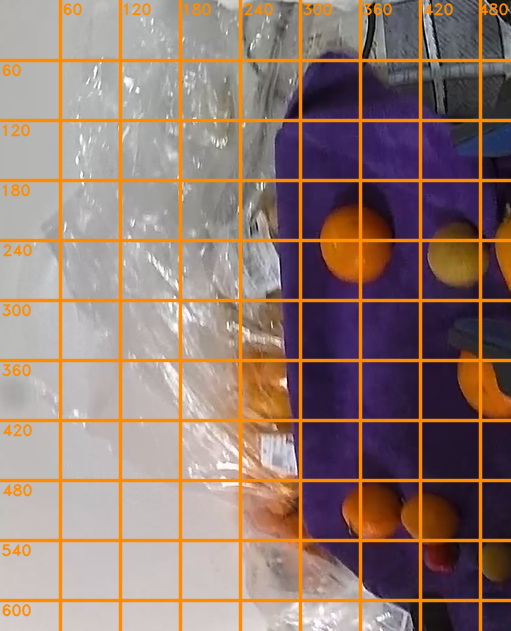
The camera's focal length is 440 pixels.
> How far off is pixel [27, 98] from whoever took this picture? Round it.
12 inches
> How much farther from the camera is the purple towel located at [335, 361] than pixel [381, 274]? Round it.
2 inches
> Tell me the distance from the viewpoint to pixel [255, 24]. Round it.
10 inches
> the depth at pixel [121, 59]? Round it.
11 inches
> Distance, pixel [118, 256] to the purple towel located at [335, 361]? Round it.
7 inches
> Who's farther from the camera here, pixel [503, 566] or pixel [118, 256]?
Pixel [118, 256]
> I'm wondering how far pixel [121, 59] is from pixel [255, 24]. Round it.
4 inches
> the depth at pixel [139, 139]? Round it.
12 inches
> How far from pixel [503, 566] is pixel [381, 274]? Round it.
7 inches
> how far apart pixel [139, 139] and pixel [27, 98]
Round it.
5 inches
